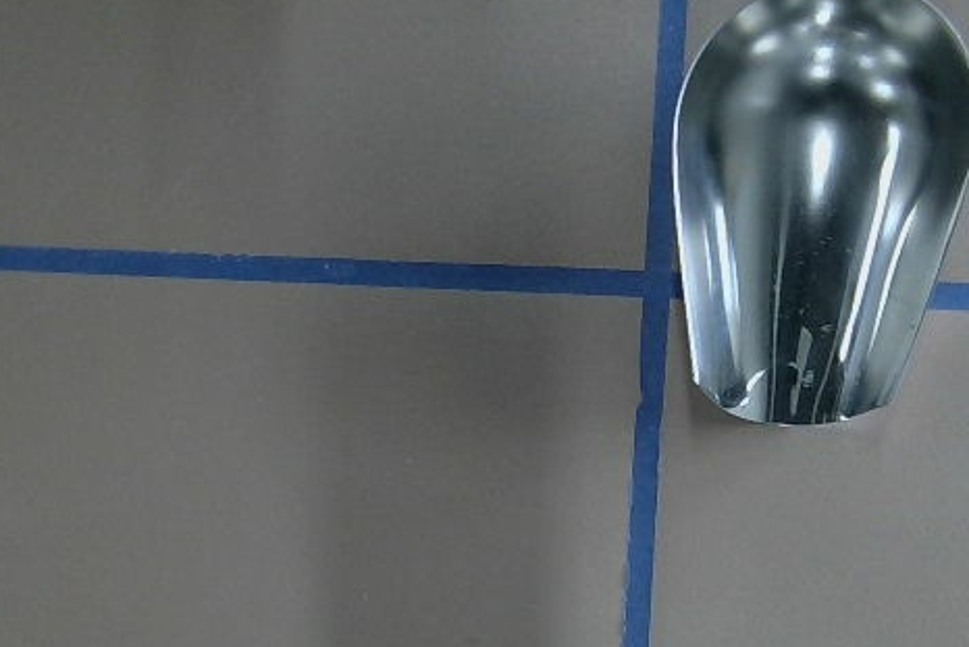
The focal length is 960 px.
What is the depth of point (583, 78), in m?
0.361
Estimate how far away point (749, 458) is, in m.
0.356
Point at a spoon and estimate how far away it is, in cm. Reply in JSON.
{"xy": [826, 115], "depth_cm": 31.4}
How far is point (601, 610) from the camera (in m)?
0.362
